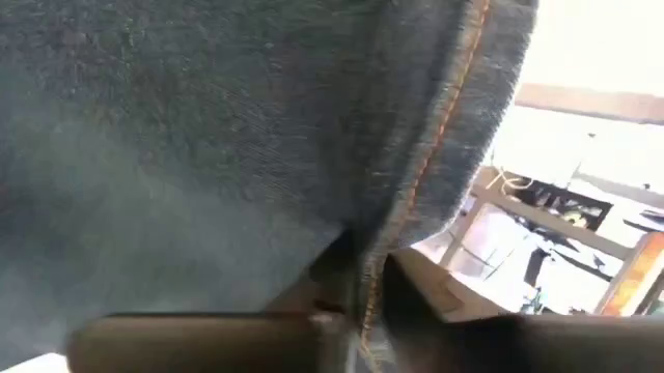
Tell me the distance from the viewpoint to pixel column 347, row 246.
9.0 centimetres.
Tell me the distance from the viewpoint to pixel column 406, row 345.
7.4 centimetres.
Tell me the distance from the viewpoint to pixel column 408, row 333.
7.2 centimetres.
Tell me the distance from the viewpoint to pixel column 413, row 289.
6.8 centimetres.
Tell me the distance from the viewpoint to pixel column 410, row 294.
6.9 centimetres.
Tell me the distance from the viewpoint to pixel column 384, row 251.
9.0 centimetres.
